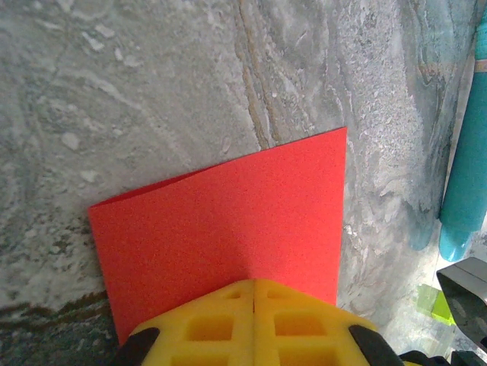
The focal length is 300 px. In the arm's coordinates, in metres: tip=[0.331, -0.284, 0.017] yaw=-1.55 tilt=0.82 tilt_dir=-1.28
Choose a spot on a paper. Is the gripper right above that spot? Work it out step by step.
Paper: at (228, 220)
Where the gripper would land: (246, 292)
Error right in the picture ~ -0.007 m
Error up in the picture ~ 0.027 m
Picture right, in the arm's axes = (cos(yaw), sin(yaw)) = (cos(-1.55), sin(-1.55)) = (0.021, -1.000)
Picture up, in the arm's axes = (-sin(yaw), cos(yaw)) = (1.000, 0.021)
Move = error right * picture right + error up * picture up = -0.007 * (0.021, -1.000) + 0.027 * (1.000, 0.021) = (0.027, 0.008) m
New position = tip + move = (0.331, -0.284) + (0.027, 0.008) = (0.358, -0.276) m
Length of the move = sqrt(0.027**2 + 0.008**2) = 0.028 m
Lined up (within 0.02 m)? 0.028 >= 0.02, so no
